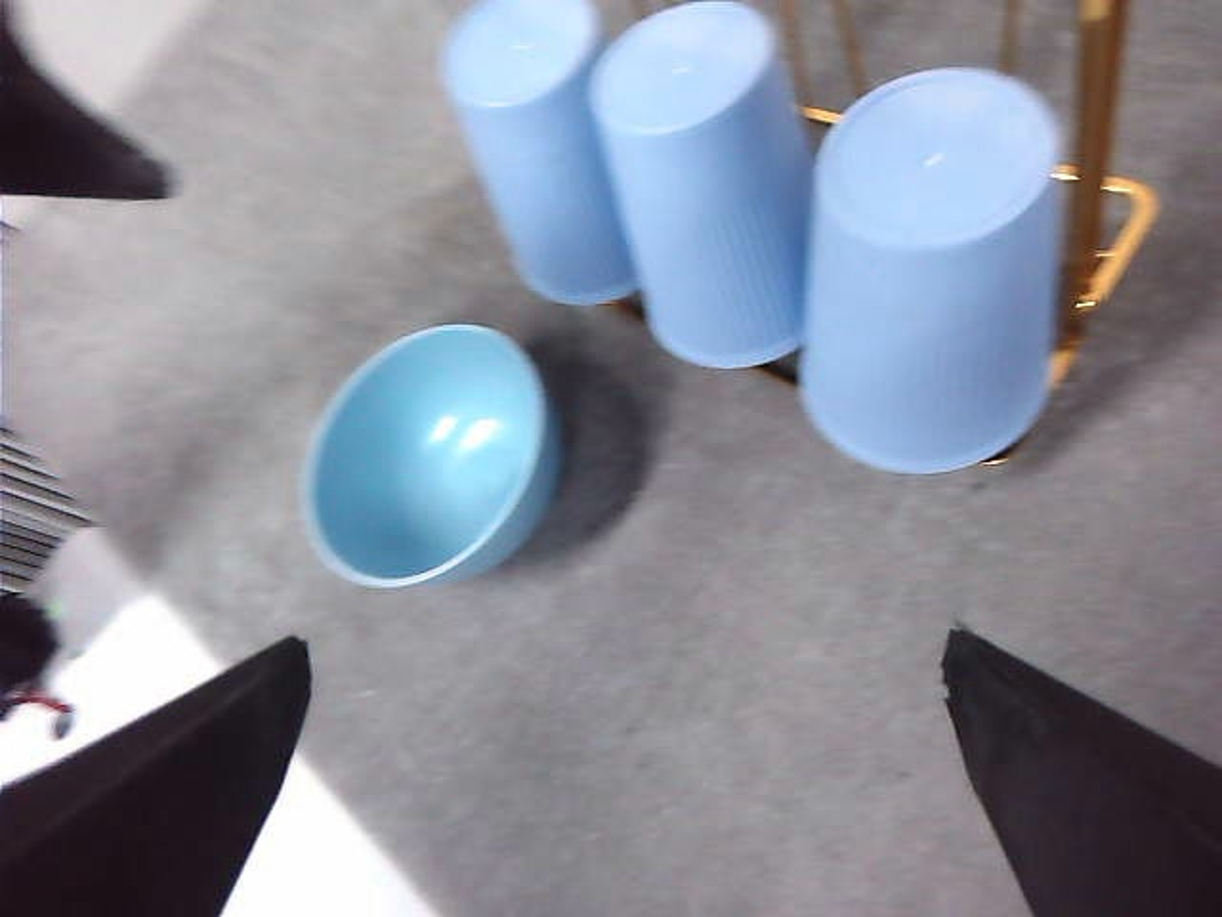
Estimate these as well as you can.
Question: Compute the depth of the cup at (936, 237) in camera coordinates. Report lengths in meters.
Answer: 0.208 m.

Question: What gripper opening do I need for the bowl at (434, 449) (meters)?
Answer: 0.118 m.

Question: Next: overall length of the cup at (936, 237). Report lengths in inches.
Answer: 4.9 in.

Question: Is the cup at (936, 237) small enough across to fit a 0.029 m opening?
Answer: No.

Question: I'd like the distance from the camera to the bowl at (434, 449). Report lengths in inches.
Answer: 16.5 in.

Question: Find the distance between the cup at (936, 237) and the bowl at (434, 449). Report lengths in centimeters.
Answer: 27.5 cm.

